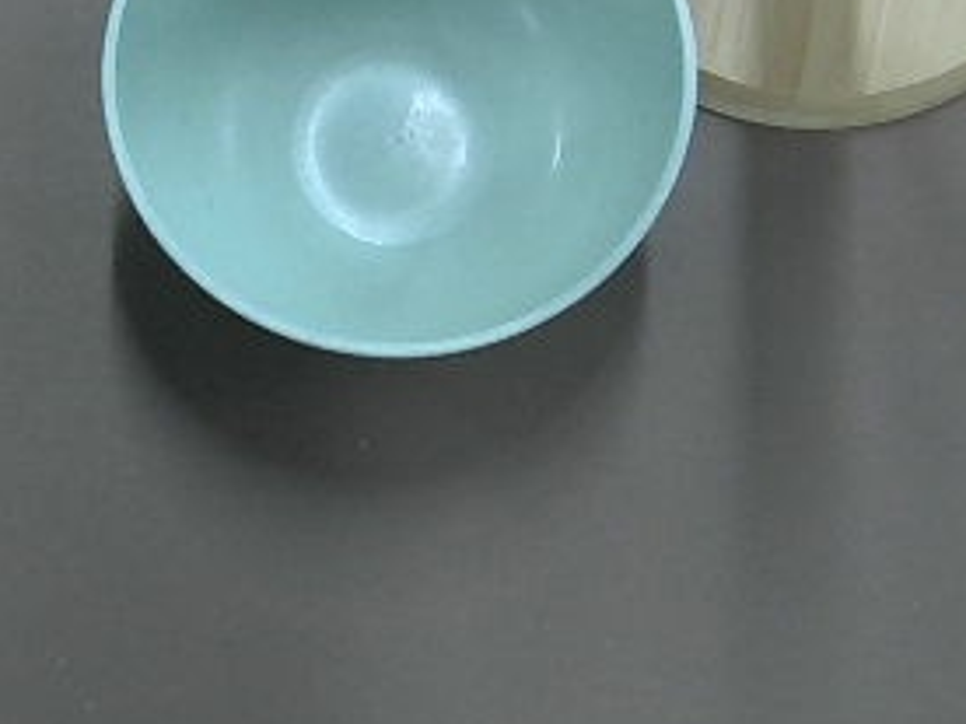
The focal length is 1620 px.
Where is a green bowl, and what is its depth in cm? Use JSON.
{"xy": [400, 78], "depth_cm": 41.7}
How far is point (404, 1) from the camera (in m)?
0.41
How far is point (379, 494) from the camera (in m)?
0.40
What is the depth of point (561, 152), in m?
0.40
